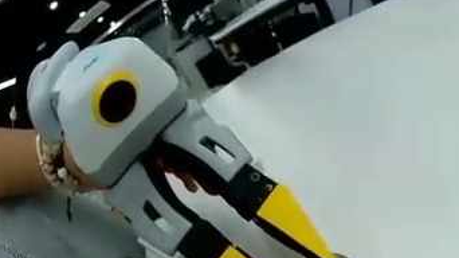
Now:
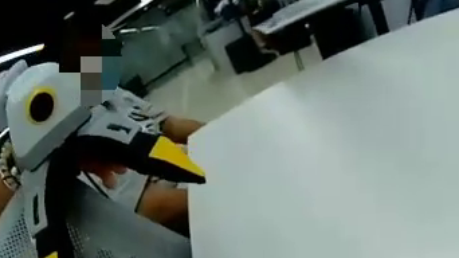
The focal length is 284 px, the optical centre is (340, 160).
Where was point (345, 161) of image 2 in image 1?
[274, 139]
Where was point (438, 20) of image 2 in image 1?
[382, 7]
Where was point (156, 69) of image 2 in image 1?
hidden
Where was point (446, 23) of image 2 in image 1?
[390, 8]
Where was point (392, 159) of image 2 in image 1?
[315, 130]
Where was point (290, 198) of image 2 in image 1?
hidden
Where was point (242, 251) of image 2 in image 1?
hidden
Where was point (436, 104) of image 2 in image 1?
[363, 78]
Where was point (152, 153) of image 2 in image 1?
moved
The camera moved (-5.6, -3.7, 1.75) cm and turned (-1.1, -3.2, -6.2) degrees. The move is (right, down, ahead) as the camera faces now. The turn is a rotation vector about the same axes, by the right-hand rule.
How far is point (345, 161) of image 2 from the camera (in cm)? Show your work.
In image 1: (274, 139)
Lens distortion: small
With the camera's turn undone = (274, 139) rotated by (1.1, 3.2, 6.2) degrees = (293, 128)
Disparity in x = 293 − 345 = -52 px
Pixels from centre = 293 − 340 = -47 px
Depth = (focal length × move right − pixels from centre × move ahead) / disparity = (284 × (-5.6) − (-47) × 1.75) / (-52) = (-1590.4 − (-82.25)) / (-52) = -1508.15 / (-52) = 29.0 cm
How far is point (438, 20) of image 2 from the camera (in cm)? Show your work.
In image 1: (382, 7)
Lens distortion: too large to triangulate
Estimated depth ≈ 58.4 cm
